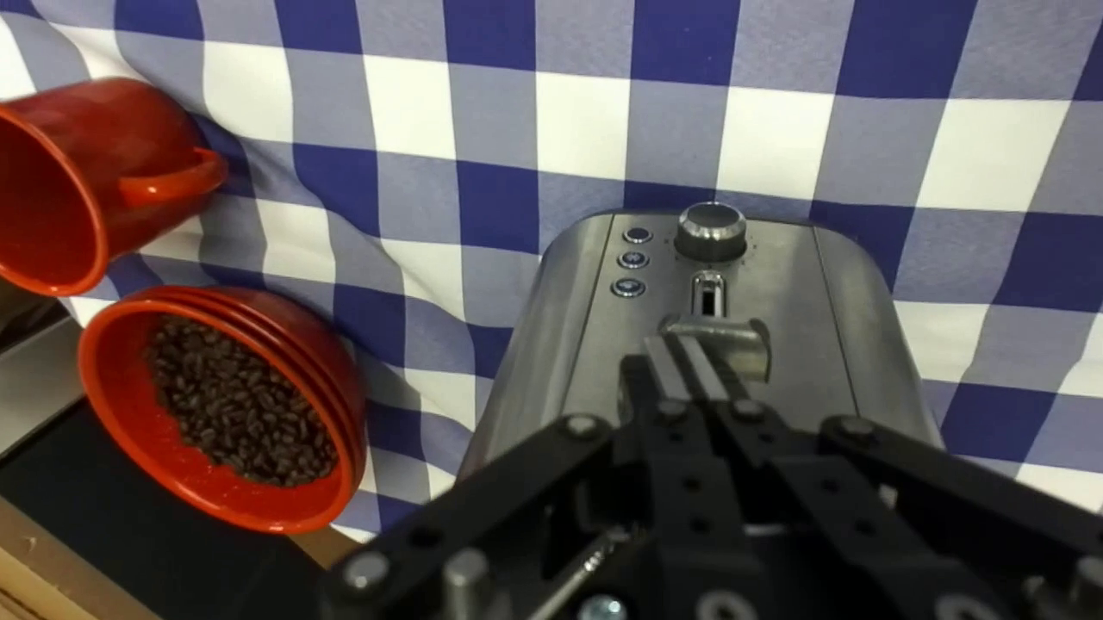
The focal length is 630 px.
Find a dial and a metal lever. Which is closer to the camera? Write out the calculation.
Dial: at (713, 230), depth: about 22.8 cm
Metal lever: at (746, 344), depth: about 17.9 cm
Comparison: 17.9 < 22.8
Closer: metal lever
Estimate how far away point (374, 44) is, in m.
0.277
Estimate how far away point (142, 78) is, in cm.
31.2
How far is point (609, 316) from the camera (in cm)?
21.3
